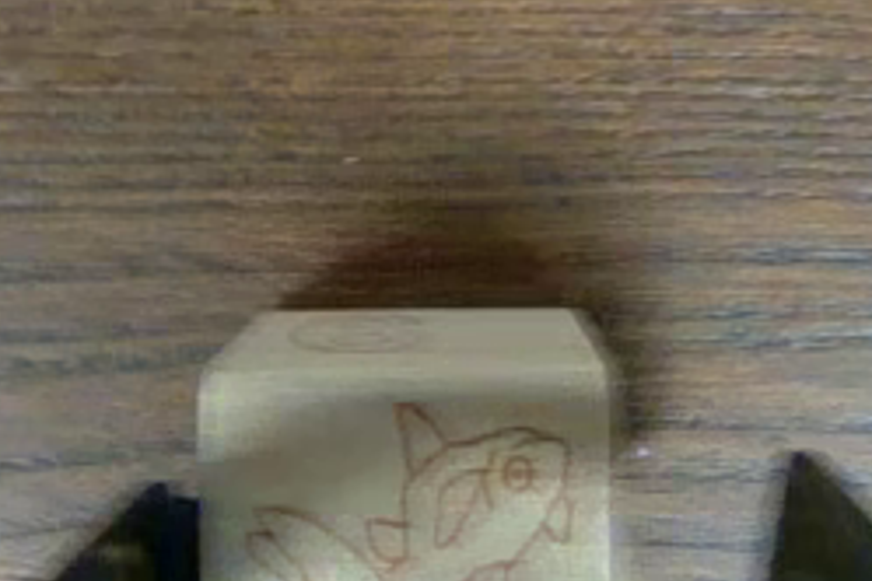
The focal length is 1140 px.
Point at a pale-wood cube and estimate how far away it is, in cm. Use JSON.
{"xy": [404, 428], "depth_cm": 8.2}
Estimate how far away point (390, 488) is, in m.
0.082
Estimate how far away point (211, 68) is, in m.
0.113
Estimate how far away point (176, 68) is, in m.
0.113
